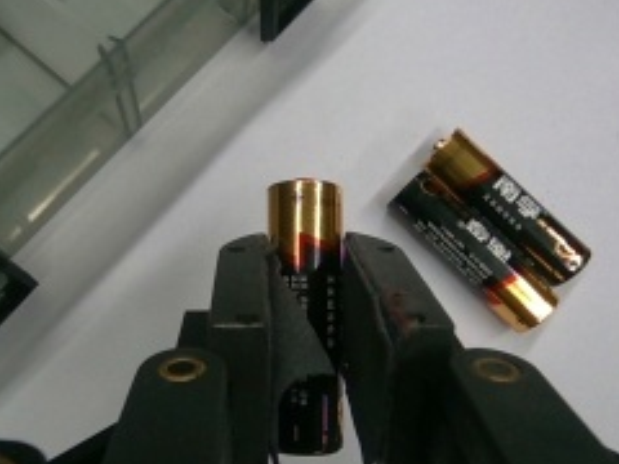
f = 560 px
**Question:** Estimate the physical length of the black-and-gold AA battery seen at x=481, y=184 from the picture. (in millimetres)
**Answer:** 48 millimetres

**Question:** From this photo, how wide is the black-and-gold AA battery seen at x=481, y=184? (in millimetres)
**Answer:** 11 millimetres

